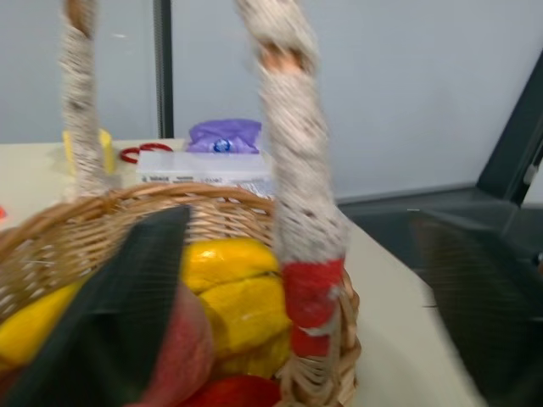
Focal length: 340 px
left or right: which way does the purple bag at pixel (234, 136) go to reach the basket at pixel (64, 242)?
left
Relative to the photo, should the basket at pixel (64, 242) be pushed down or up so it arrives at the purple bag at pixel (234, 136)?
up
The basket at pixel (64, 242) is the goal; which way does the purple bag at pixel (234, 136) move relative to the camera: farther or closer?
closer
